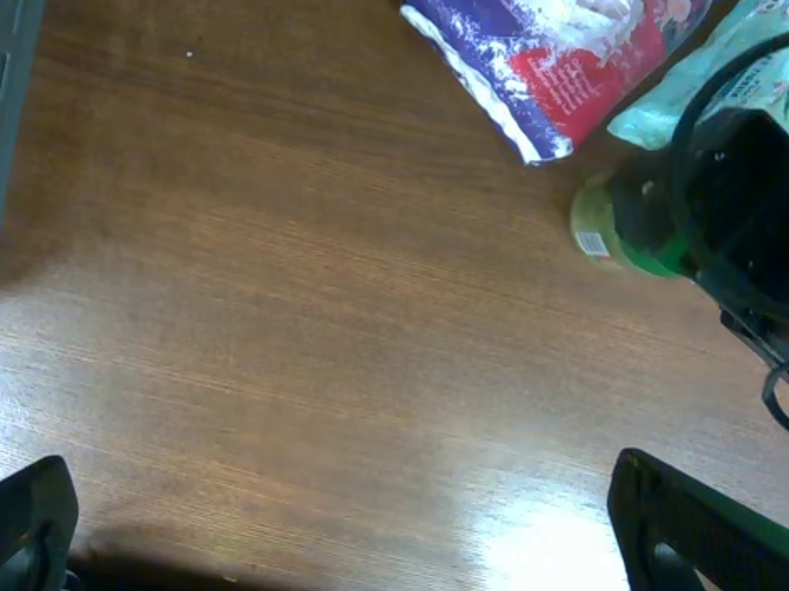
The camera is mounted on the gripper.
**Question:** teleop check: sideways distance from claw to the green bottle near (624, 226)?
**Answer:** right: 5.0 inches

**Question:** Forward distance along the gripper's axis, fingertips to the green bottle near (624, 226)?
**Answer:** 6.4 inches

